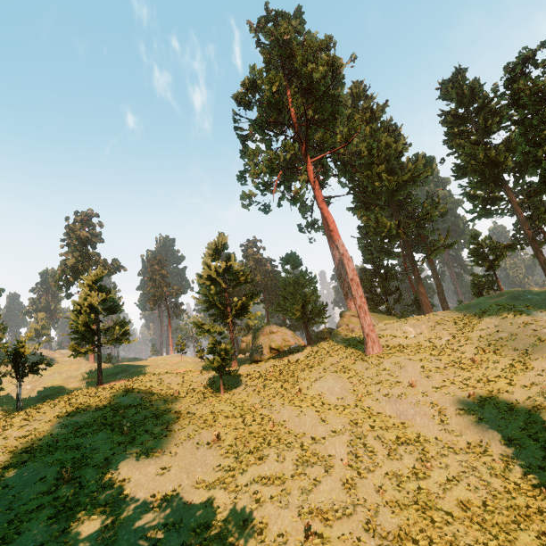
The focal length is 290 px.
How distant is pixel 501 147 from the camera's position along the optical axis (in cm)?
3986

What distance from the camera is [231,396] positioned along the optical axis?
81.9ft

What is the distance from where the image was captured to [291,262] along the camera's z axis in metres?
55.2

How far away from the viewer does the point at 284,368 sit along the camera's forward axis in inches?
1167

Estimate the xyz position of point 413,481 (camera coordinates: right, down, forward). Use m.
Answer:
(7.19, 10.68, 14.54)

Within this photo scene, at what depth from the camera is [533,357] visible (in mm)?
21470

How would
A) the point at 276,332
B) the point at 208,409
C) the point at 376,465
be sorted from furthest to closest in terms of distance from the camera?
the point at 276,332
the point at 208,409
the point at 376,465

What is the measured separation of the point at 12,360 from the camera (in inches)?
1090

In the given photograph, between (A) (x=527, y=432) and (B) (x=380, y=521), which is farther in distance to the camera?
(A) (x=527, y=432)

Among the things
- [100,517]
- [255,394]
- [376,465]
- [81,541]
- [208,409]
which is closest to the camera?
[81,541]

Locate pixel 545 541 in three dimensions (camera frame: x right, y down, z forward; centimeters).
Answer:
(1077, 1064, 1124)

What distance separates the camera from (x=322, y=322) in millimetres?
44191

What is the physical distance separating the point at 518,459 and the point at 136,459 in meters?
21.0

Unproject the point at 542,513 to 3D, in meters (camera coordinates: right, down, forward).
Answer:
(11.66, 10.41, 12.31)

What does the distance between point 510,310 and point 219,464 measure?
30.5 meters

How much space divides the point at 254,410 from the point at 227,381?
8.29 m

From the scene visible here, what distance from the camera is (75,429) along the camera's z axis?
20.7 m

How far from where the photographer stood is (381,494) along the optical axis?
45.7ft

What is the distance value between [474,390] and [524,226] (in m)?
34.2

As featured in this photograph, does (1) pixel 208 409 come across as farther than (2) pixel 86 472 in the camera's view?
Yes

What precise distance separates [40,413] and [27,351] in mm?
8911

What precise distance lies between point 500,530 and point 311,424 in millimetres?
9841

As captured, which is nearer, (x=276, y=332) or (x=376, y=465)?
(x=376, y=465)
